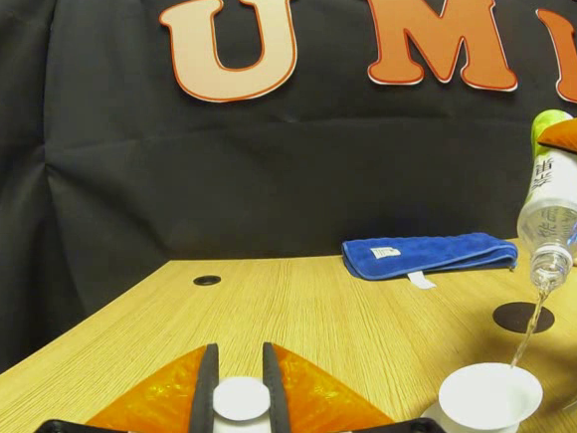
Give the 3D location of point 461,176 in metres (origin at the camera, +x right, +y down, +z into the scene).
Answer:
(0.365, -0.092, 0.594)

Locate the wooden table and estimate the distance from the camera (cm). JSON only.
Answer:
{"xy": [315, 320], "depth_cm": 41.9}

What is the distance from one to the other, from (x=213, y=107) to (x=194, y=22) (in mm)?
234

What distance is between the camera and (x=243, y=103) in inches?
24.00

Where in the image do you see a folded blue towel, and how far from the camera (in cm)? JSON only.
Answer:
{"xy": [430, 255], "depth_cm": 58.0}

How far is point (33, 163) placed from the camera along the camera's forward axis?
0.511m

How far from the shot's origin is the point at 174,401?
0.092 metres

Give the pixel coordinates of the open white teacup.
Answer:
[489,397]

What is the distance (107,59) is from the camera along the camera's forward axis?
0.545 metres

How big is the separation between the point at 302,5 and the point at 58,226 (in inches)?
30.99

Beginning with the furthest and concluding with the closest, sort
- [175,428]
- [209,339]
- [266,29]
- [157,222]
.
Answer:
1. [157,222]
2. [266,29]
3. [209,339]
4. [175,428]

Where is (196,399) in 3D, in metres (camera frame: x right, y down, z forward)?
(-0.030, 0.076, 0.094)

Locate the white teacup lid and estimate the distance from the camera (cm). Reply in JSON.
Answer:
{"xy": [241, 410], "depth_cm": 9.5}

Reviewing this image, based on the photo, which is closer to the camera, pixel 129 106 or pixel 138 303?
pixel 138 303

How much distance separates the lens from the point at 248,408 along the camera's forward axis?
3.78 inches

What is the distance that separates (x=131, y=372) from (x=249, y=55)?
662mm

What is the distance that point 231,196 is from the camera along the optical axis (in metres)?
0.667

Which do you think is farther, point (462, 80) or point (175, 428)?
point (462, 80)

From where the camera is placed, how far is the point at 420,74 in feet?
1.809

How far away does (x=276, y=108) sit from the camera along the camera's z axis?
0.611 m

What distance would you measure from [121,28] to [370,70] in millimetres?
558

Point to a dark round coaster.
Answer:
(522, 317)
